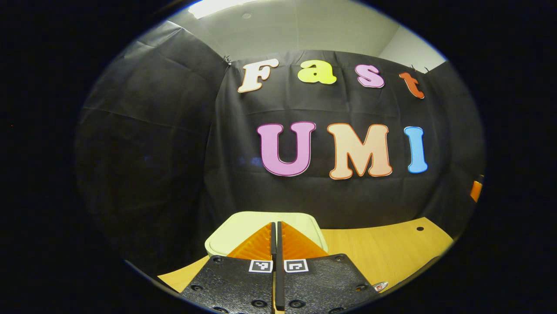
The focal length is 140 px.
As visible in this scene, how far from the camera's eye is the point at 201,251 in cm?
62.8

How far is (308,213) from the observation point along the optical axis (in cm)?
70.6

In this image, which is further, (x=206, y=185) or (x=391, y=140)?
(x=206, y=185)

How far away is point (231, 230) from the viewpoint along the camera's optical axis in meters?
0.221

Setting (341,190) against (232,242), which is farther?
(341,190)

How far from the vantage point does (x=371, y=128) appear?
0.590m

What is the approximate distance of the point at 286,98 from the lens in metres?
0.708

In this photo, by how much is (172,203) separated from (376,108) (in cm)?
121.3

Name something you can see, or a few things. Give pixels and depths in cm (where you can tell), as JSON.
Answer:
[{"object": "wooden desktop", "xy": [383, 248]}, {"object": "garbage bin", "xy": [243, 226], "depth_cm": 24.4}, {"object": "pop can", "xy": [380, 286]}]

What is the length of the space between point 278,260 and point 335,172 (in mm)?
640

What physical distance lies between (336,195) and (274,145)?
442 mm

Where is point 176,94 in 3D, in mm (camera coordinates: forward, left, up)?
(471, 502, 364)

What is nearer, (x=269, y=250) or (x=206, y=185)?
(x=269, y=250)

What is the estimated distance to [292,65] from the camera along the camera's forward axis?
700mm

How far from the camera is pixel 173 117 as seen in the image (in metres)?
0.491

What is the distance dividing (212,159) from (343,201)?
32.21 inches

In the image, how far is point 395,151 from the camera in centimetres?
54.9

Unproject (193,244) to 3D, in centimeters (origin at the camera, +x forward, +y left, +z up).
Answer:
(59.1, 52.7, -59.4)
